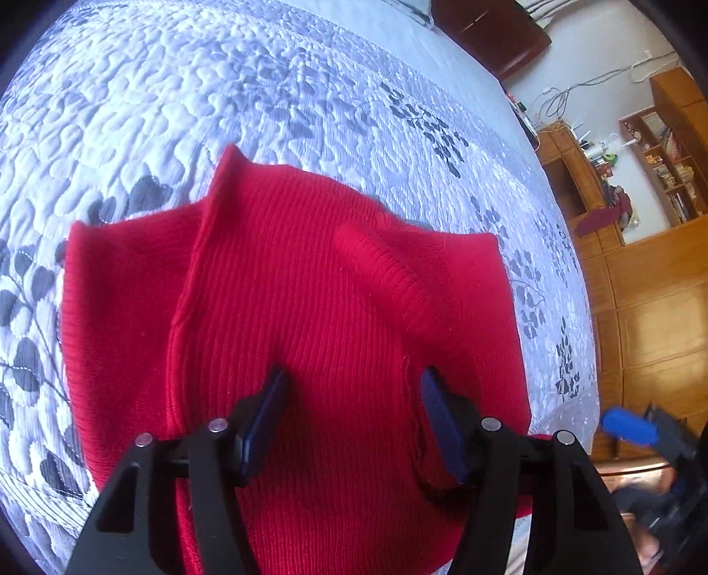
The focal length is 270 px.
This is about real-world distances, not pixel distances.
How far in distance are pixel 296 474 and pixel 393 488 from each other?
0.05 metres

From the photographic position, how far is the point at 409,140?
285 mm

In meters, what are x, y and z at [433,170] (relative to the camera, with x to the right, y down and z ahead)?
(0.099, -0.159, 0.294)

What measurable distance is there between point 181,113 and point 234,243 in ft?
0.40

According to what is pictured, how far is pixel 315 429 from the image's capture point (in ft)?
0.36

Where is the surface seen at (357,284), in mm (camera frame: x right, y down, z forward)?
(2, -9, 145)

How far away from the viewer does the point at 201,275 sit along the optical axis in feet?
0.33

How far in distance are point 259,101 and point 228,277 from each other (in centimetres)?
16.5

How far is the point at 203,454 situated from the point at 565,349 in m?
0.55

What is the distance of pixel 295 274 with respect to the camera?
130 mm

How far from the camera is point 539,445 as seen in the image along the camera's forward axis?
0.06m

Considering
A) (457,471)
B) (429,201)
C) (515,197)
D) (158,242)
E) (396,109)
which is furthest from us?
(515,197)

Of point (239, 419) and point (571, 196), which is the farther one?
point (571, 196)

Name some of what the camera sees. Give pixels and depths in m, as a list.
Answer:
- red ribbed garment (310, 309): 0.128 m
- white quilted bedspread (221, 88): 0.148 m

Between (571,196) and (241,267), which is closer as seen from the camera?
(241,267)

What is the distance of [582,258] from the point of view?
130.5 cm

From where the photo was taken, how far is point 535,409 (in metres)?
0.27

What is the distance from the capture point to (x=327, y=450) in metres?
0.11
